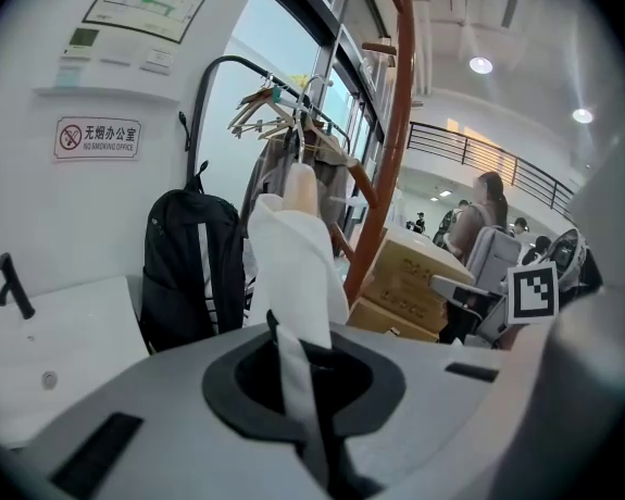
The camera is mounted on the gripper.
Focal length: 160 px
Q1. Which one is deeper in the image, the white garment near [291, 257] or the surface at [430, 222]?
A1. the surface at [430, 222]

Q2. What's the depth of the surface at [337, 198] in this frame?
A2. approximately 31.7 in

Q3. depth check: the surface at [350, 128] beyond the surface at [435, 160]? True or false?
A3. false

